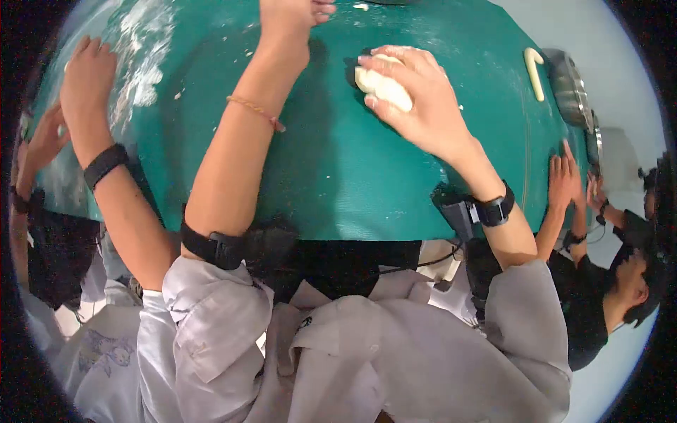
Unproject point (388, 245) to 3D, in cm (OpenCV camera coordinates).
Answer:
(9.1, 7.3, 40.2)

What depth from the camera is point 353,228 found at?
0.261 metres

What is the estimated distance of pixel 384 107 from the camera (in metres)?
0.201

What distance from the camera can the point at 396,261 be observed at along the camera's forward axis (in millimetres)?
403

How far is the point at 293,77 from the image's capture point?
0.567ft

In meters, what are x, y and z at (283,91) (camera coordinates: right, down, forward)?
(-0.052, -0.104, 0.171)

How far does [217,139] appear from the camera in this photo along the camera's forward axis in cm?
15.3

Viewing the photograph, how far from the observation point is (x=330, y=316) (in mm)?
248

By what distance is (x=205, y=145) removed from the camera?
6.15 inches

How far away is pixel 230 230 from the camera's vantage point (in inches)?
6.98

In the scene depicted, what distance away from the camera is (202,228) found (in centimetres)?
15.6
